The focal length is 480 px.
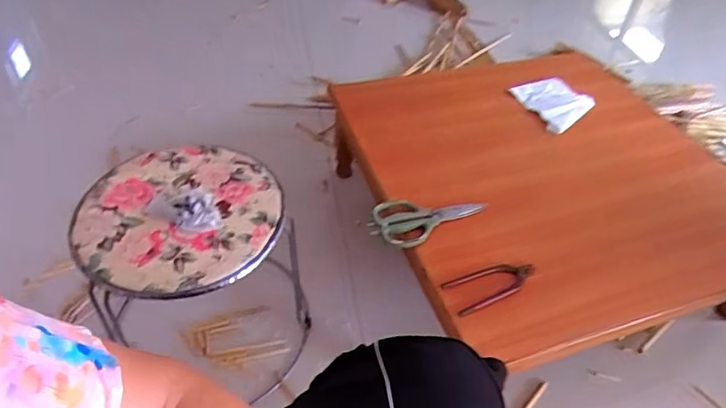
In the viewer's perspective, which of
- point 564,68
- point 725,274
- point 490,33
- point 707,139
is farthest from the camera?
point 490,33

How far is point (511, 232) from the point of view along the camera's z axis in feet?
2.62

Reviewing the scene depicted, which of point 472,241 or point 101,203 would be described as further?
point 472,241

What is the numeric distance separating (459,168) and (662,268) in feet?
1.21

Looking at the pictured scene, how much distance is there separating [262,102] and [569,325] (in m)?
1.08

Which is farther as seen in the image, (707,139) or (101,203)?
(707,139)

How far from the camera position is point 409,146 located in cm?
101.3

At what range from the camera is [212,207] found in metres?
0.66

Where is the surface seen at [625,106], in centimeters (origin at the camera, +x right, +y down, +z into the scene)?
(58.5, -21.9, 107.8)

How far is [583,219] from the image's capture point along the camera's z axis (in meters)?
0.84

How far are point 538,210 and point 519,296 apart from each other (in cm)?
19.2

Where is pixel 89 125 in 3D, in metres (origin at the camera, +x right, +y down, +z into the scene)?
(-0.727, -0.209, 1.288)

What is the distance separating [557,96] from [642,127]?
7.40 inches

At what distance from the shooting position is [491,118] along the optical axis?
105.6 centimetres

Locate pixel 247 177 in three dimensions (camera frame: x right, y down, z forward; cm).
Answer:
(-17.6, -4.0, 73.6)

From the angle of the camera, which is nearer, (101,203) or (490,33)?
(101,203)

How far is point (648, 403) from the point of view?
84.2 cm

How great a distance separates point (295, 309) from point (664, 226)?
0.67 meters

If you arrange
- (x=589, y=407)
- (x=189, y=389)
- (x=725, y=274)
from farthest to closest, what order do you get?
(x=589, y=407) → (x=725, y=274) → (x=189, y=389)

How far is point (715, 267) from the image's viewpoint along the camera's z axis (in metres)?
0.76

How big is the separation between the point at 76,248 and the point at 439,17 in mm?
1719

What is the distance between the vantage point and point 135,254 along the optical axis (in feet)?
2.04

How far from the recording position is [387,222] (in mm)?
780
